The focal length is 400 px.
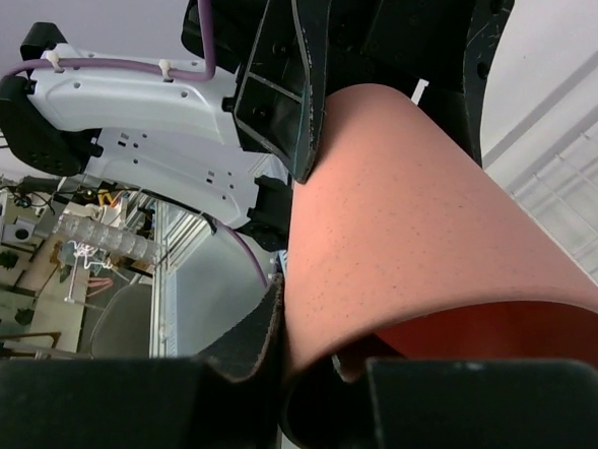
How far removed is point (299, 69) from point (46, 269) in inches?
224.84

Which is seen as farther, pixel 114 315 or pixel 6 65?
pixel 114 315

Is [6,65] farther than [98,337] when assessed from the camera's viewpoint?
No

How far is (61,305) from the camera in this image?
13.680ft

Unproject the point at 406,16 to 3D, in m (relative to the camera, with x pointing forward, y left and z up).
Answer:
(0.195, -0.053, 0.103)

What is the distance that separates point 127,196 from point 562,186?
1410 mm

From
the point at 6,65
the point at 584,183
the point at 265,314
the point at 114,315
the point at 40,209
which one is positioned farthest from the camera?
the point at 114,315

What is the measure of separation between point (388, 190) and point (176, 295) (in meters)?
0.91

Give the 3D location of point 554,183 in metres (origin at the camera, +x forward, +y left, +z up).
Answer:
(0.391, -0.257, 0.041)

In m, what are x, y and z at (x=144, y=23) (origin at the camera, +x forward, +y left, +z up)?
(0.657, 0.254, 0.330)

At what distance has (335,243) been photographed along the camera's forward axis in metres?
0.11

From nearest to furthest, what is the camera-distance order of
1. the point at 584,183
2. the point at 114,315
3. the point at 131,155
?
1. the point at 584,183
2. the point at 131,155
3. the point at 114,315

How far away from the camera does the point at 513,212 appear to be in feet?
0.33

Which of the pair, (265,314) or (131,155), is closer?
(265,314)

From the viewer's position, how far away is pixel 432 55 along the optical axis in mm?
204

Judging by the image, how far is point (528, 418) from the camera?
31 millimetres

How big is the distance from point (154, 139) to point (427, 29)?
13.62 inches

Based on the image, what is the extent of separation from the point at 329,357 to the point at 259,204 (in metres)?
0.45

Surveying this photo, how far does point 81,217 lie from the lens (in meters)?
0.95

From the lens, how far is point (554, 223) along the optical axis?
1.238ft

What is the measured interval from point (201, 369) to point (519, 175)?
465 millimetres

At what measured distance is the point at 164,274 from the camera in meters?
1.04

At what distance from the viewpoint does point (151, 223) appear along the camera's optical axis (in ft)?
4.48
